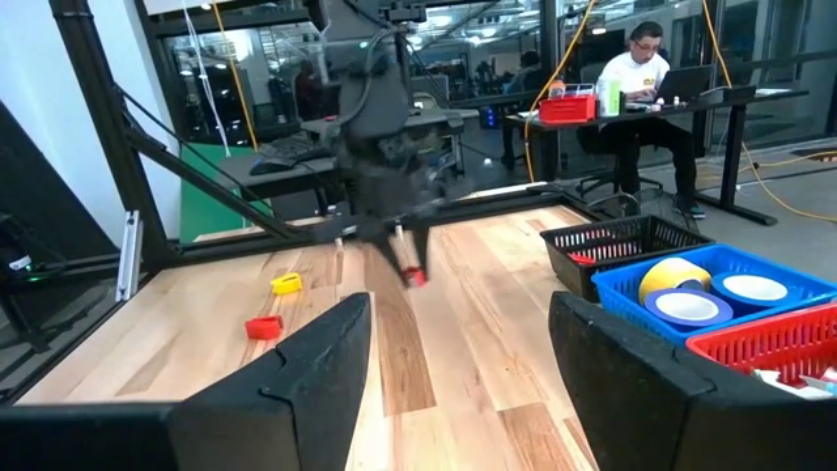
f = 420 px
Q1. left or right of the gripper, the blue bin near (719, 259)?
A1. right

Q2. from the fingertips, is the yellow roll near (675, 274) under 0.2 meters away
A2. no

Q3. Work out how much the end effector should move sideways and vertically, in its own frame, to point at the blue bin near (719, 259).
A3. 28.1 centimeters to the right / 11.1 centimeters down

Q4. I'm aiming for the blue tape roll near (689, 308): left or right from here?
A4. right

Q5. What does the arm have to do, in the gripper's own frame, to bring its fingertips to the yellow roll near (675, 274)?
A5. 21.4 centimeters to the right / 10.8 centimeters down / 24.9 centimeters forward

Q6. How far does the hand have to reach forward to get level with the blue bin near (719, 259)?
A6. ~28.8 centimeters

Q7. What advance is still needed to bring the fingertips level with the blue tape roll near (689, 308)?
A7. ~20.1 centimeters

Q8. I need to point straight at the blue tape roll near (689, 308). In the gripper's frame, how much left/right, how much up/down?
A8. 20.1 centimeters to the right / 11.6 centimeters down

